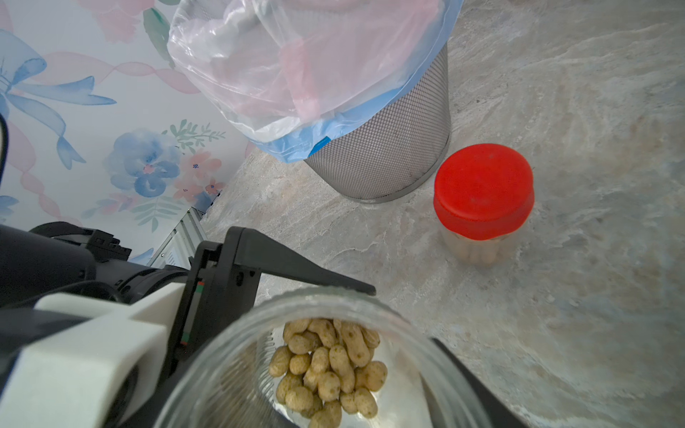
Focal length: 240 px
[request] distance from camera to the moldy peanuts seen at <330, 367>? Round it.
[reply] 0.09 m
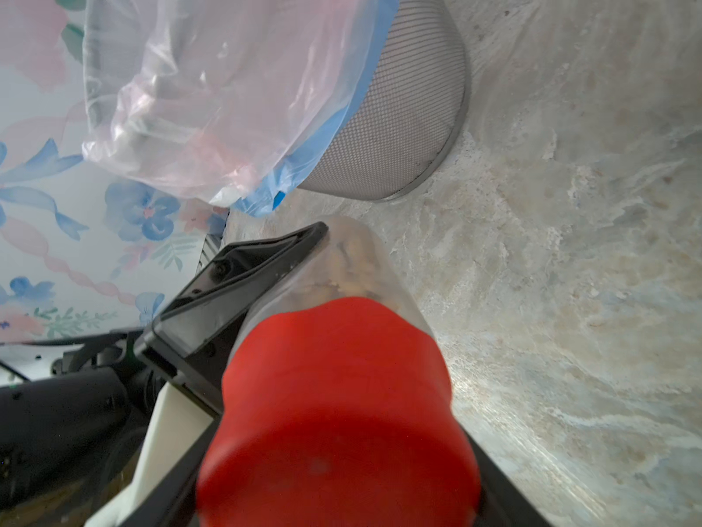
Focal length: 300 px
[request] distance from camera to pixel <621, 359>? Round it.
[reply] 0.24 m
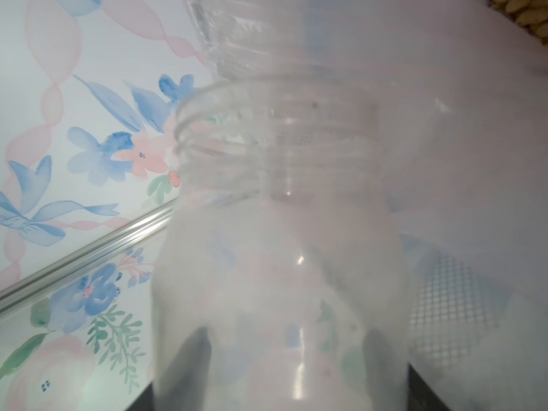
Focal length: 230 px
[request] distance from camera to pixel <50, 351>? Round it.
[reply] 0.44 m
